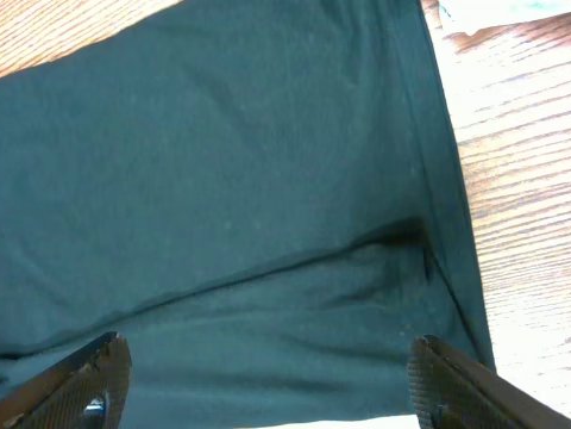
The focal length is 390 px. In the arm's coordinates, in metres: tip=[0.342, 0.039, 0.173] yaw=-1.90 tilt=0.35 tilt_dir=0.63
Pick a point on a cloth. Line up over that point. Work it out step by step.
Cloth: pixel (184, 191)
Where the gripper would land: (344, 205)
Offset right in the picture ≈ -0.123 m
Offset up in the picture ≈ 0.002 m
Picture right, in the arm's axes = (cos(yaw), sin(yaw)) = (cos(-1.90), sin(-1.90)) = (-0.323, -0.946)
Picture up, in the arm's axes = (-sin(yaw), cos(yaw)) = (0.946, -0.323)
Move = offset right × picture right + offset up × picture up = -0.123 × (-0.323, -0.946) + 0.002 × (0.946, -0.323) = (0.042, 0.116) m
New position = tip + move = (0.342, 0.039) + (0.042, 0.116) = (0.384, 0.155) m
Distance to move = √(0.042² + 0.116²) = 0.123 m
Lined up before moving (within 0.02 m)? 0.123 ≥ 0.02, so no
